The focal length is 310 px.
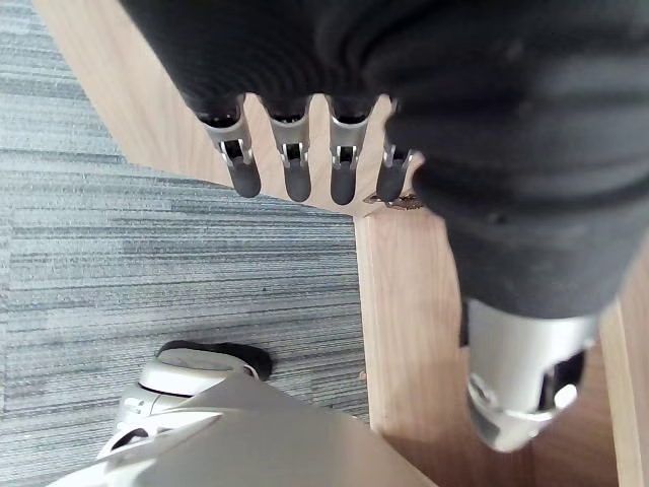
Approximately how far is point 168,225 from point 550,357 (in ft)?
2.01

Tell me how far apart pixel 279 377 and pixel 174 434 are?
0.43 metres

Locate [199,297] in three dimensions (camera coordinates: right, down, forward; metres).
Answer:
(-0.245, 0.082, 0.560)

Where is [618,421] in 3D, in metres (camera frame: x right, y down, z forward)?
(0.223, 0.132, 0.238)

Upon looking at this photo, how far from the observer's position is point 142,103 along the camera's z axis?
0.34 meters

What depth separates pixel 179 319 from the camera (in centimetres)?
54.4

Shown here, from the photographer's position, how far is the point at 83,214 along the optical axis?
51.8 cm

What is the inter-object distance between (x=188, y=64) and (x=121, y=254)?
0.57 metres

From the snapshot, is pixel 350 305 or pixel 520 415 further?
pixel 350 305

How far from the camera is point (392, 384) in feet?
1.96

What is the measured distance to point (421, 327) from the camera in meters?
0.64

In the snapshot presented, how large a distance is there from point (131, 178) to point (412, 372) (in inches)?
25.27

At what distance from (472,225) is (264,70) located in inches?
2.22

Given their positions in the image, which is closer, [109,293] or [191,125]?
[191,125]

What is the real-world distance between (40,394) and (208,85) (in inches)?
24.54

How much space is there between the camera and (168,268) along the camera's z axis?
0.55 m

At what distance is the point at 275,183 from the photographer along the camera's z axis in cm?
51.9

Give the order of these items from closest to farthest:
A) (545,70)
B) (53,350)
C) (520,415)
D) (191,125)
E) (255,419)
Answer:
(545,70) < (520,415) < (255,419) < (191,125) < (53,350)

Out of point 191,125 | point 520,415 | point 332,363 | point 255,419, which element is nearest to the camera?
point 520,415

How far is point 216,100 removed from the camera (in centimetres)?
8.9

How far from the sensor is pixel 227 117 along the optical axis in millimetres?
113

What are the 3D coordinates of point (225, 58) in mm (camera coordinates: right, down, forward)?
(-23, -42, 67)

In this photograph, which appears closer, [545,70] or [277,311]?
[545,70]
